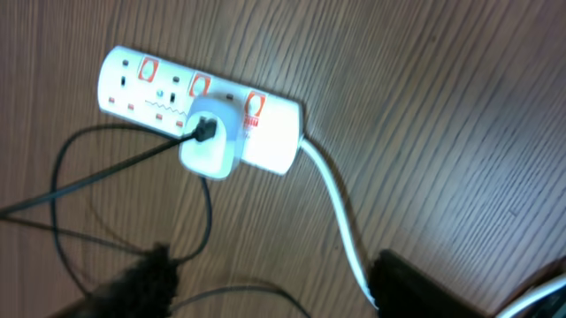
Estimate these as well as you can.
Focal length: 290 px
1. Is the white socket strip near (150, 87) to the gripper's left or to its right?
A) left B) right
A
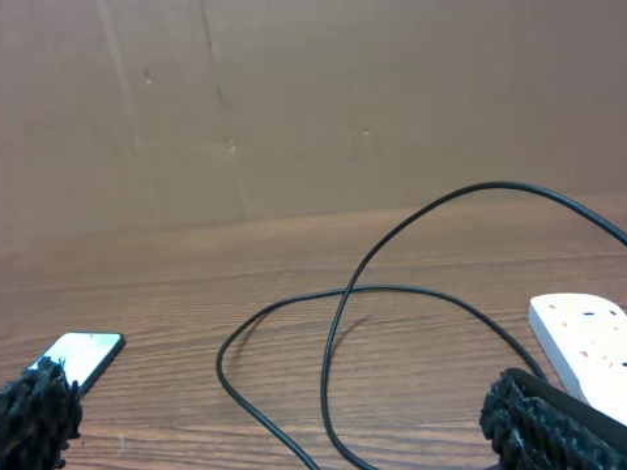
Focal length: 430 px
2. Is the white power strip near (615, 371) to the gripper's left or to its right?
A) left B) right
B
